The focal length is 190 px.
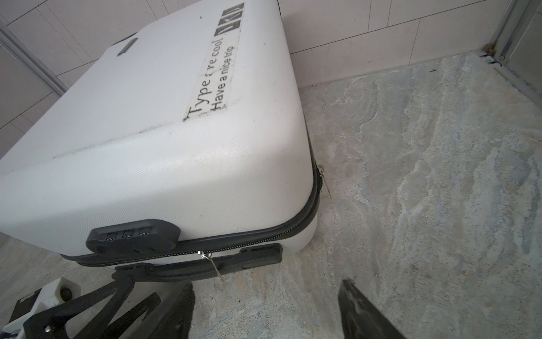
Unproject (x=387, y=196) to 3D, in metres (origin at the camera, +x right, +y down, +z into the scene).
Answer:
(0.184, 0.018, 0.275)

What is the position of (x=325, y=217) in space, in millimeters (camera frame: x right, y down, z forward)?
(97, 49, 284)

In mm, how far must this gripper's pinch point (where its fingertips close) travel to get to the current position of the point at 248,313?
181

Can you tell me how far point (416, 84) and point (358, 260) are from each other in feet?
1.231

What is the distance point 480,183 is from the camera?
24.9cm

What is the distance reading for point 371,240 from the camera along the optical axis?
248 millimetres

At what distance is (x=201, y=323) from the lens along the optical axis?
9.85 inches

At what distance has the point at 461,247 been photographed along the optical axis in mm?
217

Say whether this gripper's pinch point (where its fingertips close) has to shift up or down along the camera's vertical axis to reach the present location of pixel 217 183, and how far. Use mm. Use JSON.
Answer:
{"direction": "up", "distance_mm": 50}

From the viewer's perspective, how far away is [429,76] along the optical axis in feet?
1.287

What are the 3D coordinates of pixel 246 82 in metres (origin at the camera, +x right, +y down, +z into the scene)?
(-0.010, -0.064, 0.128)

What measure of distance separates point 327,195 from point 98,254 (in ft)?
0.939

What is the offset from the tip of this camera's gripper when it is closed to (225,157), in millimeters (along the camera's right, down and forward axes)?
(-20, -64, 19)

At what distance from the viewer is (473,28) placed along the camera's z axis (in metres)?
0.399

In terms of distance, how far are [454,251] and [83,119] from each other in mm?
404

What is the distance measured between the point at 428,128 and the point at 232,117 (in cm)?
36.8

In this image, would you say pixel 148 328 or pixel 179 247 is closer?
pixel 148 328

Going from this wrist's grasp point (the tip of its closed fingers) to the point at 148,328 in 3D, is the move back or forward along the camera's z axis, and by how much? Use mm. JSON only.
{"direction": "back", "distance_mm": 29}

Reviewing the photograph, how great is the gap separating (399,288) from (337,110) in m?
0.328

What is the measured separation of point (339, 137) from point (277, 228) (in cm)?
27.5

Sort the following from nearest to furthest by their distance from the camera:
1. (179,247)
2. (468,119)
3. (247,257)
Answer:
1. (179,247)
2. (247,257)
3. (468,119)

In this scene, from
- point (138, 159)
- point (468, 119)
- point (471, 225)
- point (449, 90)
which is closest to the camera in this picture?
point (138, 159)

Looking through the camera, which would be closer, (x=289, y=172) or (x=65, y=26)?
(x=289, y=172)

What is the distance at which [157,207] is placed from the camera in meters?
0.141

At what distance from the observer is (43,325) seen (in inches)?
7.03

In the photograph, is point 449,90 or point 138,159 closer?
point 138,159

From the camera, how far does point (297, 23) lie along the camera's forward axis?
44.0cm
